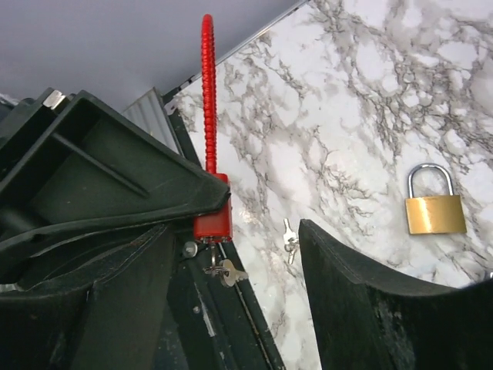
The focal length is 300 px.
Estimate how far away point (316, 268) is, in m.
0.113
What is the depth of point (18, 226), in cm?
12.4
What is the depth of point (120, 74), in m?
0.623
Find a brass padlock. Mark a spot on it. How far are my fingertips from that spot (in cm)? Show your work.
Where the fingertips would meet: at (236, 226), depth ≈ 14.9 cm
Brass padlock: at (439, 213), depth ≈ 39.9 cm
Ahead = object depth - fingertip depth = 39.9 - 14.9 = 25.0 cm
Right of the fingertips ≈ 26.0 cm
Down from the fingertips ≈ 1.7 cm
Distance = √(ahead² + right² + down²) = √(25.0² + 26.0² + 1.7²) = 36.1 cm
